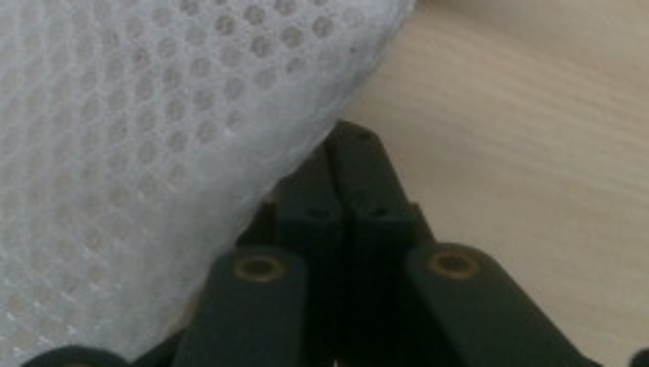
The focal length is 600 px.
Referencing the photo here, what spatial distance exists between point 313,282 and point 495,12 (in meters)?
0.116

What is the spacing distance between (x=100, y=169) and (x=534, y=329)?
0.070 metres

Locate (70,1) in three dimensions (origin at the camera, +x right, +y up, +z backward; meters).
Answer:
(-0.043, 0.031, -0.097)

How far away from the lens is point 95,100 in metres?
0.097

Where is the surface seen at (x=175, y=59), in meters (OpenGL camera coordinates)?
(-0.024, 0.020, -0.095)

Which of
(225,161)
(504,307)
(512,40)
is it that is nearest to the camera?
(504,307)

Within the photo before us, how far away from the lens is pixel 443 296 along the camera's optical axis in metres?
0.068

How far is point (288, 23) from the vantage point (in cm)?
9.3

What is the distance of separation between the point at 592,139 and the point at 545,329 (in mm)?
135

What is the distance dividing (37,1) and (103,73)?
19 mm

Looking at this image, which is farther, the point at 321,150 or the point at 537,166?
the point at 537,166

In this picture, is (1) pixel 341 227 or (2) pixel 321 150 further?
(2) pixel 321 150

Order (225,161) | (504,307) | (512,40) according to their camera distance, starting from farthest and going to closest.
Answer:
(512,40)
(225,161)
(504,307)

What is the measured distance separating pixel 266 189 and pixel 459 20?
9.2 cm

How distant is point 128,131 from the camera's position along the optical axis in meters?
0.097

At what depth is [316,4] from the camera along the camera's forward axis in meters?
0.092

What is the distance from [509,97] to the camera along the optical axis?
17.3 cm

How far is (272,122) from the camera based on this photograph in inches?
3.74

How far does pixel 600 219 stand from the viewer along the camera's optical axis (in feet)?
0.620

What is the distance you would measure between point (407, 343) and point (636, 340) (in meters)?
0.155

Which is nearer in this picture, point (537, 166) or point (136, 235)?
point (136, 235)

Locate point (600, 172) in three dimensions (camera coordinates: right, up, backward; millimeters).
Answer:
(81, 4, -186)

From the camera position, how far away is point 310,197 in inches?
3.41
